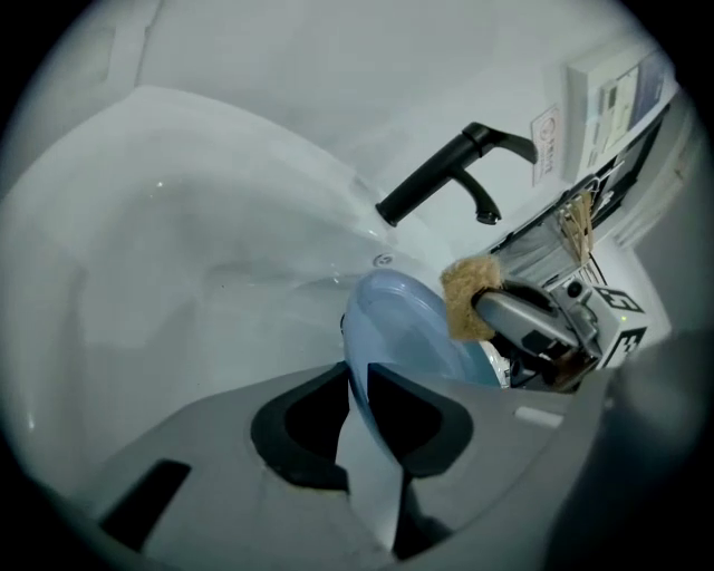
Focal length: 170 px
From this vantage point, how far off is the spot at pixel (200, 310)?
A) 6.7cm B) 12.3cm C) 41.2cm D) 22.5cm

B

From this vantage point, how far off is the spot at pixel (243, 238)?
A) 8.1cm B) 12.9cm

B

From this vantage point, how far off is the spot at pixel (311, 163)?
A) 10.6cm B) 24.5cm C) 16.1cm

C

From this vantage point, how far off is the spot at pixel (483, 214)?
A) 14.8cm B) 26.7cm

A

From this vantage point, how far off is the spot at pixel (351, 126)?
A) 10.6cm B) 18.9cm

B

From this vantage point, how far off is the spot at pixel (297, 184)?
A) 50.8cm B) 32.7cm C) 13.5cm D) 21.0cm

C

